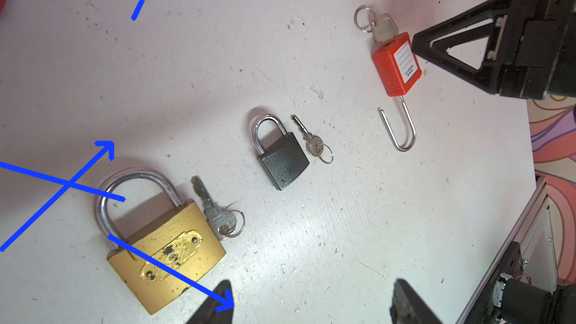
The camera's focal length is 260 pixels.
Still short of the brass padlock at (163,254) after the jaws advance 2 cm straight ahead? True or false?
True
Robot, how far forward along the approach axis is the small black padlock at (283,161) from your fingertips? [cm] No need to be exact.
Roughly 11 cm
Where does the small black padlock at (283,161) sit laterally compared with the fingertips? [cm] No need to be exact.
Left by 2 cm
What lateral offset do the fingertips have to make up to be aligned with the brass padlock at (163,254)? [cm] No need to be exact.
Left by 8 cm
